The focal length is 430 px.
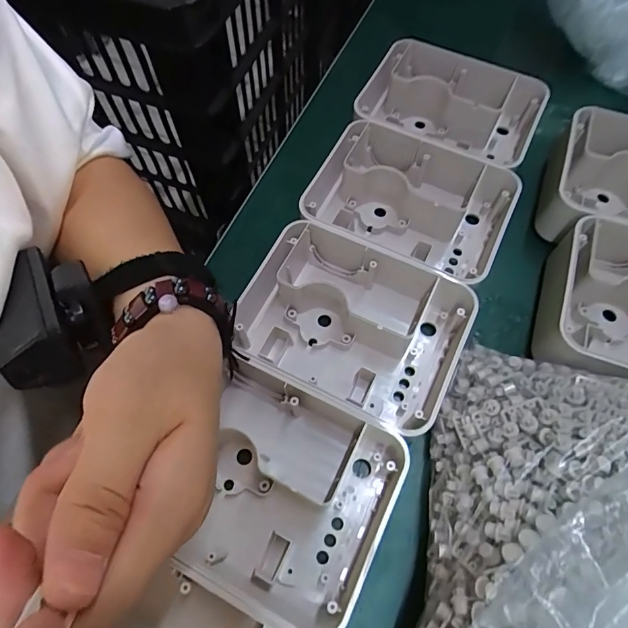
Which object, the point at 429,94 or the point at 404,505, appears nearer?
the point at 404,505

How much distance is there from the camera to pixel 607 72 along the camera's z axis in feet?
1.225

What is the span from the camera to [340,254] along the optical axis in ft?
0.933

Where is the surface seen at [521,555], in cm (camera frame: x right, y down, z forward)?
(8.1, 9.4, 16.6)

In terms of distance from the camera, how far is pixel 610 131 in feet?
1.036

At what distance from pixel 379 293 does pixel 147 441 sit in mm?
198

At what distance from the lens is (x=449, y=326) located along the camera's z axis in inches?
10.99

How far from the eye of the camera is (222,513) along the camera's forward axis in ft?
0.775

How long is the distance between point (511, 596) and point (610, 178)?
0.951 feet

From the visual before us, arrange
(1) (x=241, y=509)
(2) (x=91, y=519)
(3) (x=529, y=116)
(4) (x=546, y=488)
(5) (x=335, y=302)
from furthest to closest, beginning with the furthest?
(3) (x=529, y=116) → (5) (x=335, y=302) → (1) (x=241, y=509) → (4) (x=546, y=488) → (2) (x=91, y=519)

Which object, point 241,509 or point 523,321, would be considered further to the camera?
point 523,321

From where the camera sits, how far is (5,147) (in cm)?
19.5

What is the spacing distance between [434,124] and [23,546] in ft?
1.243

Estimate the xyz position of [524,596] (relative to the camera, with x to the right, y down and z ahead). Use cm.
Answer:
(7.6, 10.2, 15.5)

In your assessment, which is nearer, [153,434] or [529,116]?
[153,434]

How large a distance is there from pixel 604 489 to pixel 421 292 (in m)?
0.145

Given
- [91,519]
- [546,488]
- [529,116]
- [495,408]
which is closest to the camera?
[91,519]

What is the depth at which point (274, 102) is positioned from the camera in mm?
509

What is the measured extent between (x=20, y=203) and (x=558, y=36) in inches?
17.64

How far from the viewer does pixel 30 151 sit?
0.205m

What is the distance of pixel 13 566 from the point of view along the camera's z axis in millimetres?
112

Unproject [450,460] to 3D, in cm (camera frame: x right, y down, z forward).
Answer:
(7.3, 7.8, 23.0)

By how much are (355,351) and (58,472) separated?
0.596ft
